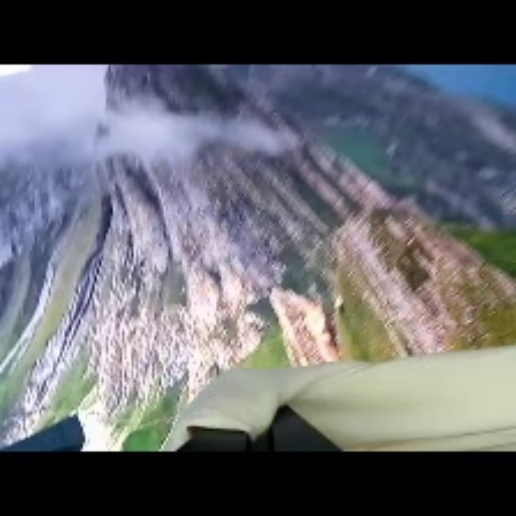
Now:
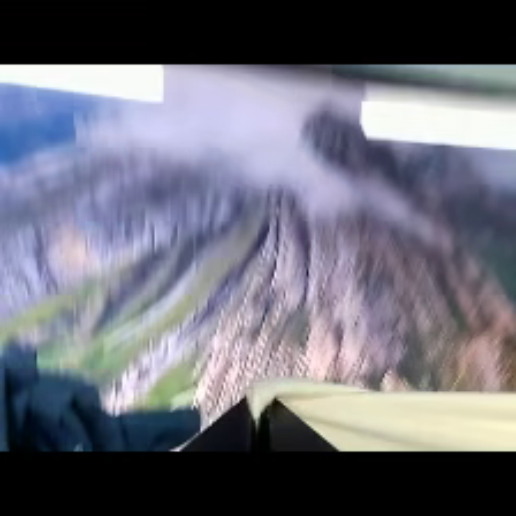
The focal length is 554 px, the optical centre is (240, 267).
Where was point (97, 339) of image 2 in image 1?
out of view
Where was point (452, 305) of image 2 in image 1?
[317, 201]
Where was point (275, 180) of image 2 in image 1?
[102, 151]
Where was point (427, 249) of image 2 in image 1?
[276, 157]
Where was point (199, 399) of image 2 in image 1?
[101, 394]
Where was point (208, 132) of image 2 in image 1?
[18, 130]
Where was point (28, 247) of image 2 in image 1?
out of view
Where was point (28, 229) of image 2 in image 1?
out of view
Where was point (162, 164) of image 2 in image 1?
out of view
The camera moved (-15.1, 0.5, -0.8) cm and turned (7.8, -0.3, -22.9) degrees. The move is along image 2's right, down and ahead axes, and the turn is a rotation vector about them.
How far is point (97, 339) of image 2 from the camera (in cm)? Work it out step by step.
Same point in image 1: out of view, so can't triangulate
Estimated depth ≈ 55.6 cm
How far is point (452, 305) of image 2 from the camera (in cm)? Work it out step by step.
Same point in image 1: (317, 201)
Lens distortion: small
Corrected for the turn = (317, 201) rotated by (-7.8, 0.3, 22.9) degrees = (324, 310)
Shift in x = 324 - 452 = -128 px
Pixels from centre = 324 - 240 = 84 px
Depth = (focal length * move right - pixels from centre * move ahead) / shift = (554 * (-15.1) - 84 * (-0.8)) / (-128) = (-8365.4 - (-67.2)) / (-128) = -8298.2 / (-128) = 64.8 cm
